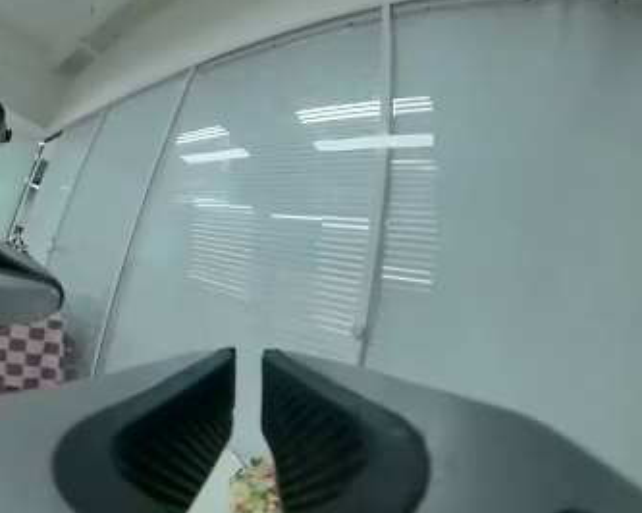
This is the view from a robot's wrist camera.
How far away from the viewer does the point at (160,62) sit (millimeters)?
1442
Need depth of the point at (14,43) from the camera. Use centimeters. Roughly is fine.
159
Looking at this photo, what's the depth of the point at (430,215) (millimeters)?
759
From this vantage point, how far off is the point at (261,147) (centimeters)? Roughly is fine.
100
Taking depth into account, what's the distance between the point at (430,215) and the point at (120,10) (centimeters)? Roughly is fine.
309
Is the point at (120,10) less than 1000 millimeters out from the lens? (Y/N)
N
